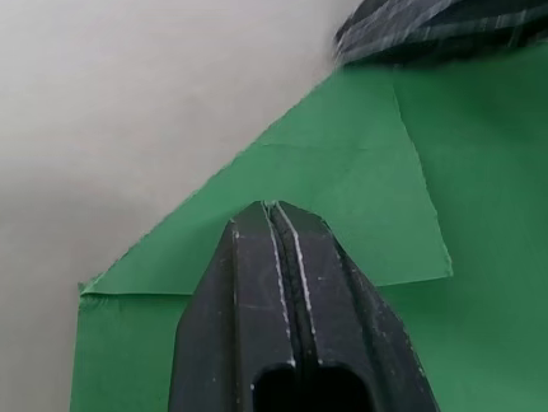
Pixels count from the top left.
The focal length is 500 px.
Prompt: Depth of pixel (x=413, y=246) from the viewer? Roughly is fine. Say it as you would aloud.
Response: Eleven centimetres

Prompt: Work out how far pixel (x=323, y=18) is from the camera's viewpoint. Roughly is fine. Say it as you would aloud.
Response: Thirteen centimetres

Prompt: what depth is pixel (x=216, y=205) at
Roughly is fine. Say it as you would aloud.
Response: Ten centimetres

Prompt: is pixel (x=13, y=59) further away than 20 centimetres from cam
Response: No

Prompt: Measure pixel (x=13, y=247) to pixel (x=32, y=71), straight line. Roughly is fine. Say it as you would aloud.
Response: Four centimetres

Prompt: Pixel (x=323, y=18) from pixel (x=13, y=59), distance? Roughly is fine. Say it as you would aloud.
Response: Eight centimetres

Prompt: From this vantage point, how far off is pixel (x=350, y=196)? Roughly is fine. Say it as you would aloud.
Response: Eleven centimetres

